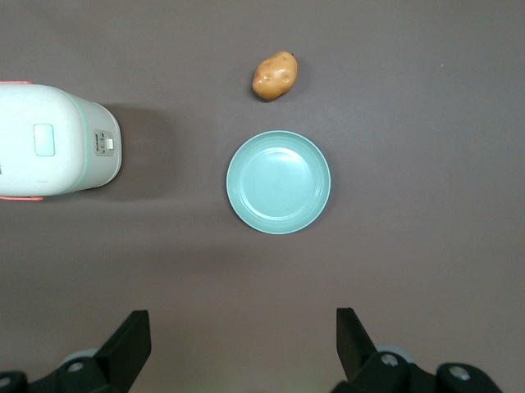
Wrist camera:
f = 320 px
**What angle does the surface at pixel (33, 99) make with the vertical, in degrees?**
76°

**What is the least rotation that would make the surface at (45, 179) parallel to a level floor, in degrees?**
15°

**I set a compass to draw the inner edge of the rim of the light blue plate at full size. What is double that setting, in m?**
0.18 m

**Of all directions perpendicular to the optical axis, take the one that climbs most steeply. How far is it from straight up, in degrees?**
83°

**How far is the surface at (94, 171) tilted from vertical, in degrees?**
3°

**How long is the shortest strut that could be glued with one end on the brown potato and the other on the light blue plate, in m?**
0.06 m

